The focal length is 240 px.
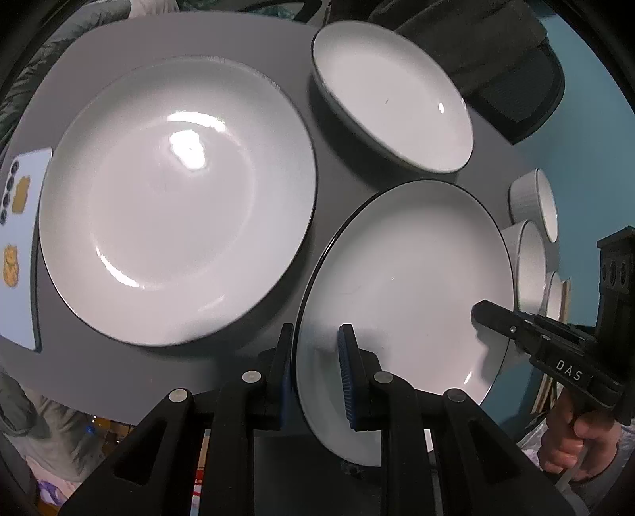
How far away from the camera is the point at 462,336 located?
149 mm

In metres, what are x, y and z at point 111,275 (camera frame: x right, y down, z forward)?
(-0.118, 0.005, 0.103)

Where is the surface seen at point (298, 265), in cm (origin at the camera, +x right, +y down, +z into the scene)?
(-1.1, -0.1, 14.6)

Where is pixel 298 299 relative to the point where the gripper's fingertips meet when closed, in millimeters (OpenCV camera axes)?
(-11, -15, 15)

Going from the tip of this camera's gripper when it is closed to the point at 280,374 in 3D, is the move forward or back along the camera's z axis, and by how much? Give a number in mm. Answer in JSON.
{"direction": "back", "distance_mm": 52}

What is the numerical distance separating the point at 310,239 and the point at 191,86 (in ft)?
0.404

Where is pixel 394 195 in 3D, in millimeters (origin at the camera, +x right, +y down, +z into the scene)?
(39, -36, 114)

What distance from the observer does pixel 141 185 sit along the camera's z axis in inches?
4.29

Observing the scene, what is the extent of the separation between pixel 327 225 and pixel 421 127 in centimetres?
13.0

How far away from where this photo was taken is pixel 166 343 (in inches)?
4.22

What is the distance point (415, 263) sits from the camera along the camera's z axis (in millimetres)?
137

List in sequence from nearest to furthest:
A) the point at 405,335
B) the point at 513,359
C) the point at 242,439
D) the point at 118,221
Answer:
the point at 242,439
the point at 118,221
the point at 405,335
the point at 513,359

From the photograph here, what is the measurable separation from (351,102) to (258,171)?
9.3 cm

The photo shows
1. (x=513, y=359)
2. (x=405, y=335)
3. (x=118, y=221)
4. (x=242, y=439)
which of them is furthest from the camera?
(x=513, y=359)

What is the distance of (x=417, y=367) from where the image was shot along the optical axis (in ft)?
0.463

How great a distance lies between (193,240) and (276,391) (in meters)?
0.093

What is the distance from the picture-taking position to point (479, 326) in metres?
0.148

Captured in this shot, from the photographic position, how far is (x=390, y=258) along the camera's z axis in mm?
132

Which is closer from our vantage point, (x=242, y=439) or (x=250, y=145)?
(x=242, y=439)

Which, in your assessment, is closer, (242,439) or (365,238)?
(242,439)

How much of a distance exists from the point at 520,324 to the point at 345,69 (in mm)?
228

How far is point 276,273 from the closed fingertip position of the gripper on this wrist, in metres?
0.038

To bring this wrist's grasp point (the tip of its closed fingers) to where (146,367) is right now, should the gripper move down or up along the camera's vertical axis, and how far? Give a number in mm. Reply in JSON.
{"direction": "down", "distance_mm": 26}

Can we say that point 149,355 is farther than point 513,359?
No

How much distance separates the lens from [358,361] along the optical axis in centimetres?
8.6

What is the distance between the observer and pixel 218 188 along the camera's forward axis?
127 millimetres

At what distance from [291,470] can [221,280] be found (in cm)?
15.9
